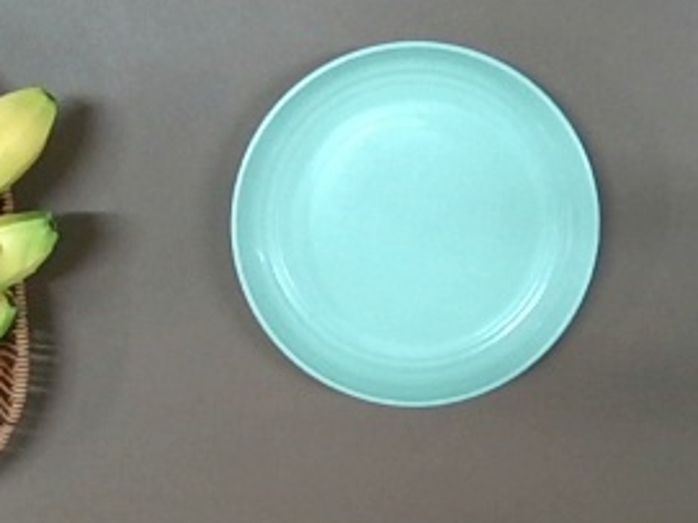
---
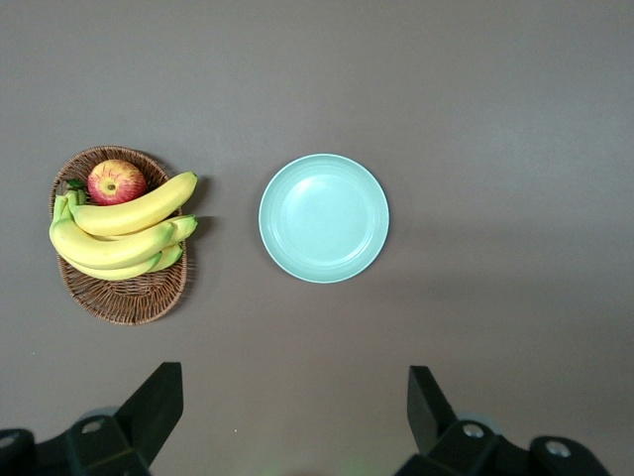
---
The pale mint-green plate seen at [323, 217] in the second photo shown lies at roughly 61 centimeters from the camera.
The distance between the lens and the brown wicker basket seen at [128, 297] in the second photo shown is 63 centimeters.
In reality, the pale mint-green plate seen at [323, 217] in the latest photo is 20 centimeters wide.
